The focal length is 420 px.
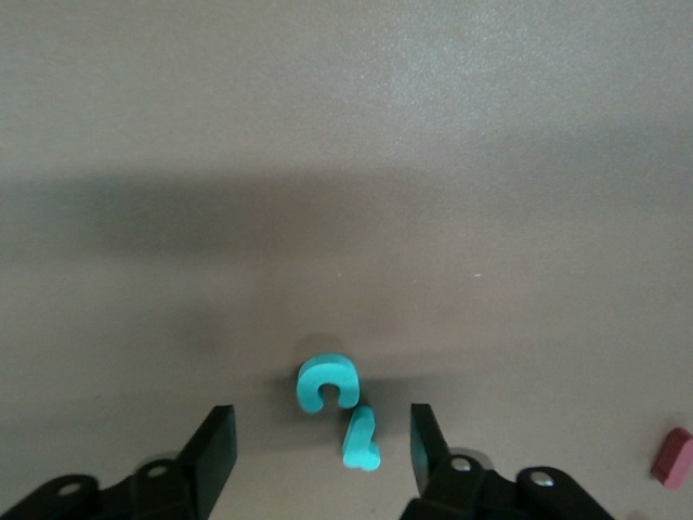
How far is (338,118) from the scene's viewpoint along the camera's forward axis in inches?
5.57

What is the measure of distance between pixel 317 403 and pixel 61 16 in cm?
15.7

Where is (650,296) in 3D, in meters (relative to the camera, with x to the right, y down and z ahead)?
(0.122, 0.013, 0.170)

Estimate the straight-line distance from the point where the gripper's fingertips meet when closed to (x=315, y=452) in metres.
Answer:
0.03

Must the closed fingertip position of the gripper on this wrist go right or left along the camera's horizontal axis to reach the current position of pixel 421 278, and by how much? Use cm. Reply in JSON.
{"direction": "right", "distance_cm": 3.8}

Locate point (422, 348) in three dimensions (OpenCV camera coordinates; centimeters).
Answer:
(3.0, 3.4, 17.0)

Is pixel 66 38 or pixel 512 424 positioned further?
pixel 512 424

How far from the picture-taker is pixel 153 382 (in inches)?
6.55

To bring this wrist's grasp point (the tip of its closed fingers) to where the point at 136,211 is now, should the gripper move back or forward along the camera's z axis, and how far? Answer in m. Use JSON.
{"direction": "back", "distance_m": 0.018}

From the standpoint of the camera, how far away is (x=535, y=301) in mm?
167

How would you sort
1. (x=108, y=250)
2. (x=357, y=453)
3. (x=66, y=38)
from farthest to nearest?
(x=357, y=453)
(x=108, y=250)
(x=66, y=38)

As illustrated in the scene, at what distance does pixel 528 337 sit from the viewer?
17.2cm

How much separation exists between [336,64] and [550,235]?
3.94 inches

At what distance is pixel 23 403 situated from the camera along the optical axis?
0.17m

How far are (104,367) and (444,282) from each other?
137mm

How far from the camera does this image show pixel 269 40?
0.437 ft

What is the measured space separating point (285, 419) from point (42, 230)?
116 mm

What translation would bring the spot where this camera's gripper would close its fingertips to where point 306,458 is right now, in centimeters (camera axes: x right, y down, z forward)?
(-0.8, 2.2, 1.8)

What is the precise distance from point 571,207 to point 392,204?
6.8 centimetres

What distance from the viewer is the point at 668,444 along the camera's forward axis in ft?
0.62

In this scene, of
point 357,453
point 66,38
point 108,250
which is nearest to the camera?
point 66,38

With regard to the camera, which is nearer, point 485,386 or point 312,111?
point 312,111

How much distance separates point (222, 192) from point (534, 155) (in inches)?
4.39

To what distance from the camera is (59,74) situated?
0.433 ft

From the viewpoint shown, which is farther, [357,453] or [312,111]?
[357,453]

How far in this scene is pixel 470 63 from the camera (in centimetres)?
13.9

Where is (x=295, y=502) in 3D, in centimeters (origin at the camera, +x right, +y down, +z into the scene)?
(-2.5, 10.7, 18.9)
